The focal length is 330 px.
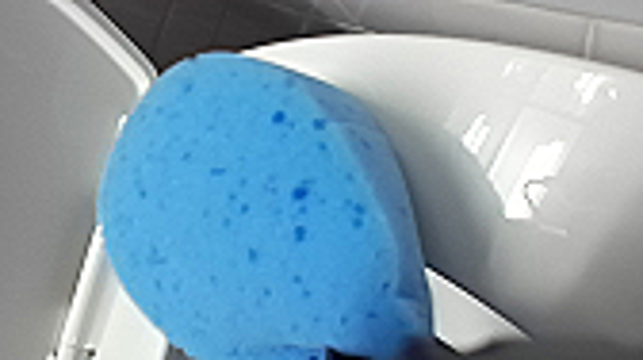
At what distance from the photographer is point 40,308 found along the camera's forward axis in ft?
0.770

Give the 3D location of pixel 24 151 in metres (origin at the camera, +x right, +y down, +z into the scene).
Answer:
(-0.181, -0.020, 0.209)

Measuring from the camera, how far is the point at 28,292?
22.8 centimetres

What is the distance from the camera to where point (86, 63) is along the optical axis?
0.681ft

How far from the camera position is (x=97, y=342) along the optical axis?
24.1cm

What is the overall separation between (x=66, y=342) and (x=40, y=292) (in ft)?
0.133

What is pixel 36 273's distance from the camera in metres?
0.229

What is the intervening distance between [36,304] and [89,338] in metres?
0.044

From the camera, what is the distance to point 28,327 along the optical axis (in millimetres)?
234

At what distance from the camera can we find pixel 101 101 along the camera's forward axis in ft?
0.724

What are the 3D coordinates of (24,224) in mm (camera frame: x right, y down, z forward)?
(-189, 27, 218)

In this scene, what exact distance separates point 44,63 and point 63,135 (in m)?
0.045

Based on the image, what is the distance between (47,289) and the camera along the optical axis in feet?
0.771

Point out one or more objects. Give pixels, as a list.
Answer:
- sponge [258, 201]
- glossy white bowl wall [537, 181]
